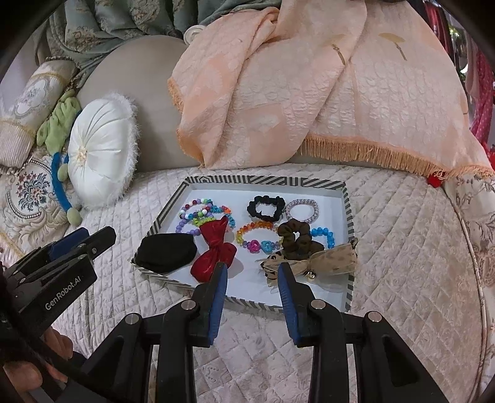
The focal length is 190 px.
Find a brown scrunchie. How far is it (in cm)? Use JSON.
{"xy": [301, 248], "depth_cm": 23.9}
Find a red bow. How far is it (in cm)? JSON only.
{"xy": [220, 251], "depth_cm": 26.2}
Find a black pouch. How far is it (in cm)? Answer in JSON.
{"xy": [160, 254], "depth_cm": 27.0}
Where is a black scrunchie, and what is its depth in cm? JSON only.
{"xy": [277, 202], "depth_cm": 32.9}
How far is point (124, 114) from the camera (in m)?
0.399
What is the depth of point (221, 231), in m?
0.291
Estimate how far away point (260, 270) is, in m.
0.263
